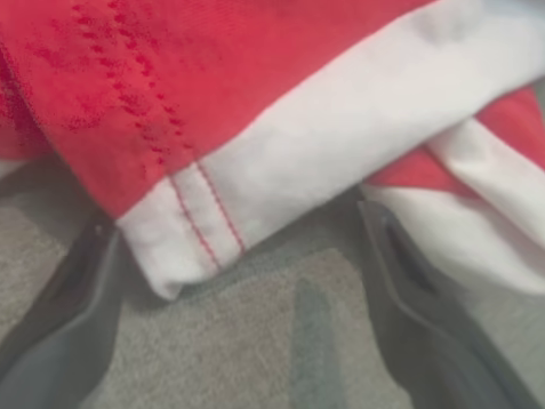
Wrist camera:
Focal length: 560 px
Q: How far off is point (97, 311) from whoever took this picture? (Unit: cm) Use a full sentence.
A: The range from the camera to point (97, 311) is 8.2 cm.
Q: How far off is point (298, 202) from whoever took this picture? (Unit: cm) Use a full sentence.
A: Point (298, 202) is at a depth of 9.8 cm.
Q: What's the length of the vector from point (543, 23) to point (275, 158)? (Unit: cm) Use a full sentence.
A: Point (543, 23) and point (275, 158) are 6.8 cm apart.
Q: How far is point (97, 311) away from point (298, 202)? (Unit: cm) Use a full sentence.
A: A straight line from point (97, 311) to point (298, 202) would be 3.7 cm long.
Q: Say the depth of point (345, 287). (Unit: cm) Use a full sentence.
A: The z-distance from the camera to point (345, 287) is 13.8 cm.
